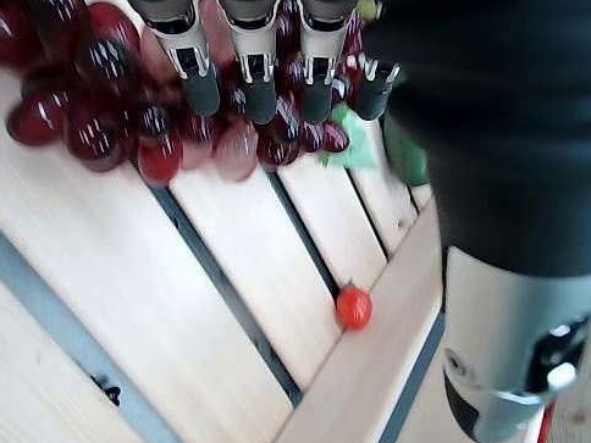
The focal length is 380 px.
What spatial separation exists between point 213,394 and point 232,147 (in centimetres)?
13.8

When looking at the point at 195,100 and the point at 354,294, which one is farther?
the point at 354,294

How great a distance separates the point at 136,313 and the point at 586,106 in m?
0.189

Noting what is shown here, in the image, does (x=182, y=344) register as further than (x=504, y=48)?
Yes

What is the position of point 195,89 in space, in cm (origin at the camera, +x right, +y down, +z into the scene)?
(-3.5, -4.7, 13.7)

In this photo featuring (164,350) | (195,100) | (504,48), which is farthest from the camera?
(164,350)

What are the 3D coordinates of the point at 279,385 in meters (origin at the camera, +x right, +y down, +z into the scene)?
(-0.011, 0.107, 0.246)

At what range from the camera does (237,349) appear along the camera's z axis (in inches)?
8.86

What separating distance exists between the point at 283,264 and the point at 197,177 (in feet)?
0.260

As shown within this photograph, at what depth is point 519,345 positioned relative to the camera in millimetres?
67

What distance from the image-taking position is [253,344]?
232 mm

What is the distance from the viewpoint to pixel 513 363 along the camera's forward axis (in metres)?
0.069

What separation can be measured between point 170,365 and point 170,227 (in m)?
0.072

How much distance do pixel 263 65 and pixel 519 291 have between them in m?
0.109

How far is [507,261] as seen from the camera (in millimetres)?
61

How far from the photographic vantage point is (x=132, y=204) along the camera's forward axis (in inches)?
7.18

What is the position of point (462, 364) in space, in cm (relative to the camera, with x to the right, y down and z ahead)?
(3.4, 2.9, 7.7)

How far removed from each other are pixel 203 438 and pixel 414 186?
0.823 ft

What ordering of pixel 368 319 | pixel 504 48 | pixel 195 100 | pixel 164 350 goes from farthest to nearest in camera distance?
pixel 368 319, pixel 164 350, pixel 195 100, pixel 504 48

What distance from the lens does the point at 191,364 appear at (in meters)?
0.206

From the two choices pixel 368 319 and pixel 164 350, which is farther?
pixel 368 319

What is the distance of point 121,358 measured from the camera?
7.22 inches

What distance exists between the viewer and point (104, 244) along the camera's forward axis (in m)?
0.176
